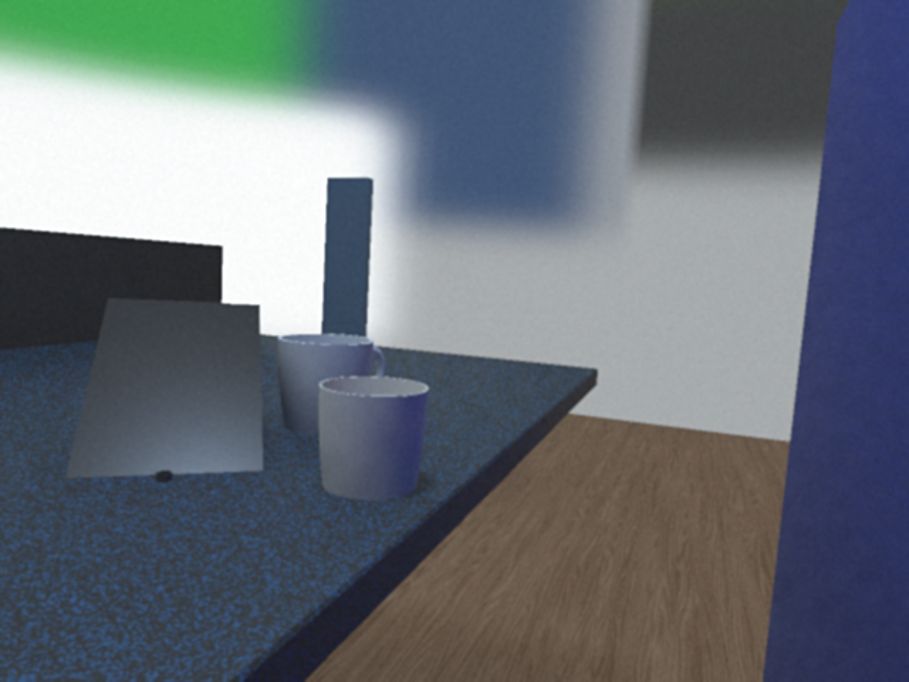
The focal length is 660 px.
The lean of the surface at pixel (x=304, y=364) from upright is 3 degrees.
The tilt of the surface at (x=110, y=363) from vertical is 54 degrees.
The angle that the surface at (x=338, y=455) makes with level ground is 85 degrees.
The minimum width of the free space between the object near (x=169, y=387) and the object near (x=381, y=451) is 4.8 cm.
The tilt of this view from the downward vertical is 84 degrees.
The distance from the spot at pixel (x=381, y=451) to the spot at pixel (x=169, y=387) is 20.0 cm.
